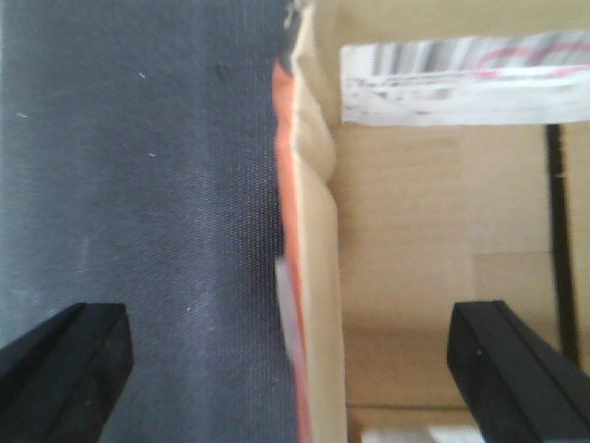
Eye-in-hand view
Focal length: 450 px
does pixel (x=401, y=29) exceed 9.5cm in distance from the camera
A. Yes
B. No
A

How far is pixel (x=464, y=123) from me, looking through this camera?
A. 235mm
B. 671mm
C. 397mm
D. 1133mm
A

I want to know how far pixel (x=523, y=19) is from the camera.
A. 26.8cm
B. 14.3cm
B

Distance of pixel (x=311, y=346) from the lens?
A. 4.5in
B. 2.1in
A

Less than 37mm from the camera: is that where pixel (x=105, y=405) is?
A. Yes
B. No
B

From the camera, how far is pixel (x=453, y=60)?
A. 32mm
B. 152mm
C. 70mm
B

